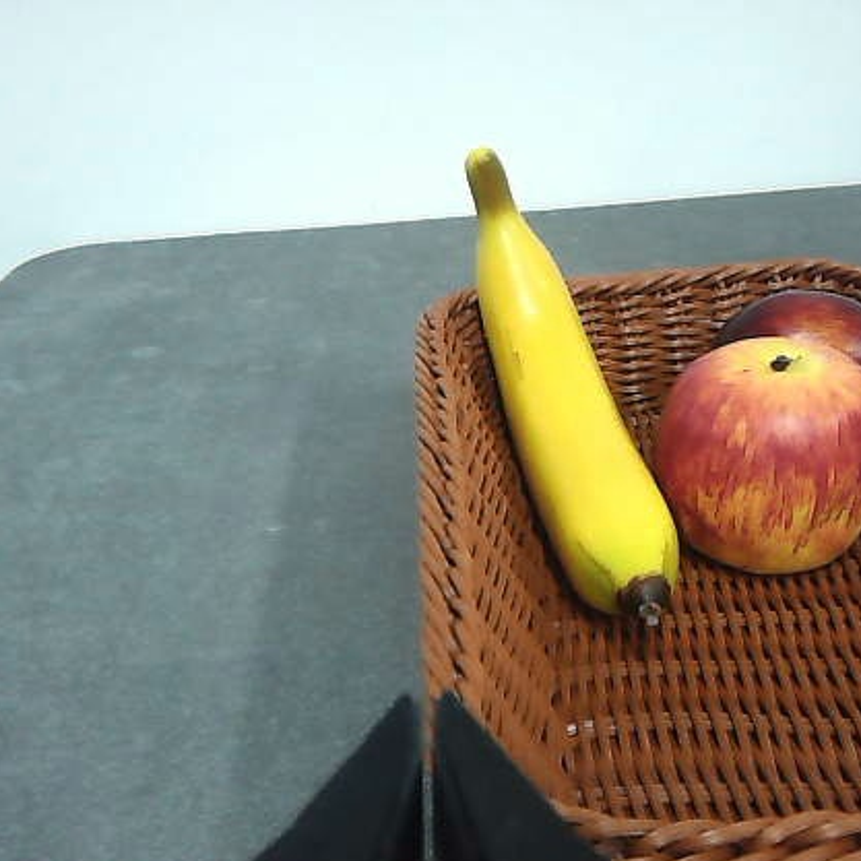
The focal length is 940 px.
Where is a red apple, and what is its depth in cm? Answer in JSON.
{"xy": [769, 455], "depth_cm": 27.7}
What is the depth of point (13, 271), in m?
0.67
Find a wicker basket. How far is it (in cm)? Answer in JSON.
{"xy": [744, 826], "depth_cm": 17.5}
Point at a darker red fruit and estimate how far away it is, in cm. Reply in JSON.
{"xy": [816, 321], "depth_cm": 33.3}
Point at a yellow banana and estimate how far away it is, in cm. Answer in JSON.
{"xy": [568, 413], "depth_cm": 31.6}
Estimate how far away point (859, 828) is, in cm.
17.1
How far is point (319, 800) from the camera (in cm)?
9.4
